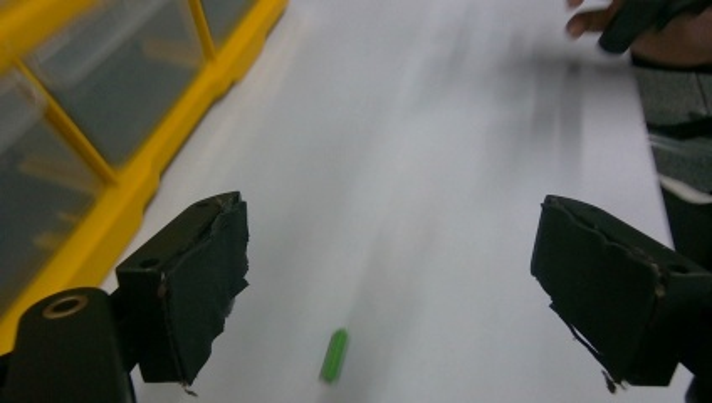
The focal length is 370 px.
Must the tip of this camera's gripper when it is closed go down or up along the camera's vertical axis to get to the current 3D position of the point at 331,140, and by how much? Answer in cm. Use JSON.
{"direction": "up", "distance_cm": 5.3}

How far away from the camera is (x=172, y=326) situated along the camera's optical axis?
6.5 centimetres

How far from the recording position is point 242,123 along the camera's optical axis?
27.6 centimetres

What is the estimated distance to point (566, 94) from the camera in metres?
0.32

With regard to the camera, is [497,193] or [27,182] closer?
[27,182]

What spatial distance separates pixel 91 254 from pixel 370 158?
176mm

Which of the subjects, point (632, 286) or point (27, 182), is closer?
point (632, 286)

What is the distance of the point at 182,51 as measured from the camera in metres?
0.24

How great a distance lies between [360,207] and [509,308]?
4.23 inches

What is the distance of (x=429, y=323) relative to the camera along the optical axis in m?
0.20

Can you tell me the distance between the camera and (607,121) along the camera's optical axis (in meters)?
0.30

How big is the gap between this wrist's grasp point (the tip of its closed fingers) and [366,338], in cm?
10.4

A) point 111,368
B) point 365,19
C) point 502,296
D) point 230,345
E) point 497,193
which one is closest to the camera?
point 111,368

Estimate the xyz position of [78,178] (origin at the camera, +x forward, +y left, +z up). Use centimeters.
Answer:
(18.7, 14.4, 1.2)

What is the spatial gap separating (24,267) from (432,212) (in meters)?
0.22

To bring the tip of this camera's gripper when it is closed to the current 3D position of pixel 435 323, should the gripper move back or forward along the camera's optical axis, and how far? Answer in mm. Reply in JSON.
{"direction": "forward", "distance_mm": 87}

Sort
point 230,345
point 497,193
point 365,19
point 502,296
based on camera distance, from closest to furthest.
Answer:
point 230,345
point 502,296
point 497,193
point 365,19

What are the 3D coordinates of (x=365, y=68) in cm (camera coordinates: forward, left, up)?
(32.1, -0.8, 11.8)

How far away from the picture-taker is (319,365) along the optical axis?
18.5 centimetres

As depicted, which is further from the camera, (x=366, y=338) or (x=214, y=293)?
(x=366, y=338)

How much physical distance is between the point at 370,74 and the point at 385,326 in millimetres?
214

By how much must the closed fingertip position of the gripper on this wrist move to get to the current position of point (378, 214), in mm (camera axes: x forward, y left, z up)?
(124, -5, 0)

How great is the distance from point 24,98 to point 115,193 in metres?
0.07

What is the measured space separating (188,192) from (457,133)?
199 mm

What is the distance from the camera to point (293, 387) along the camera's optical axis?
179mm

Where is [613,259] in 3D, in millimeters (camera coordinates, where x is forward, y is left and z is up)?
(70, -50, -11)

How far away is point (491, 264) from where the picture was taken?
0.22m
